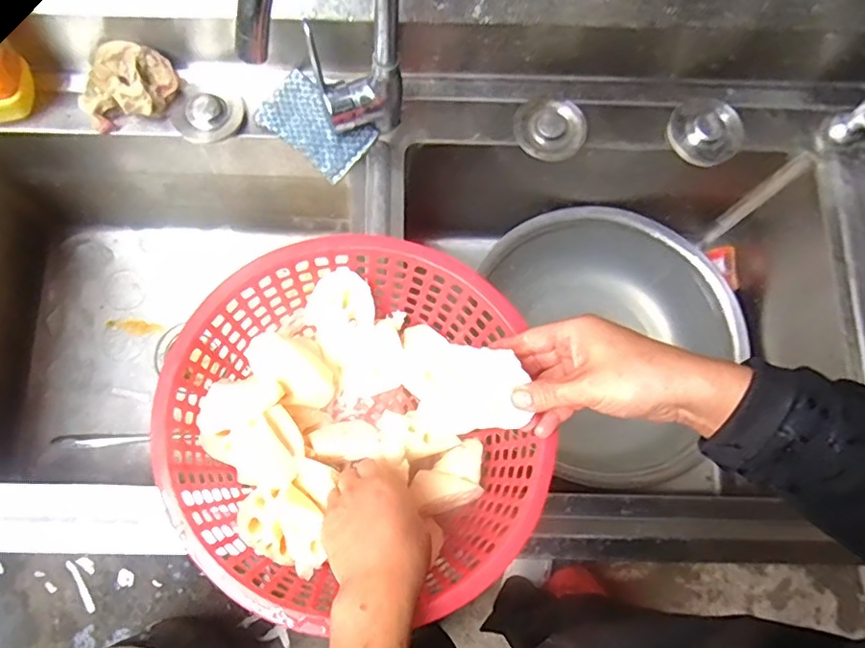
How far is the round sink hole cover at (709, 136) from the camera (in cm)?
67.1
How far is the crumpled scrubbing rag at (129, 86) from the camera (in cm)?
65.0
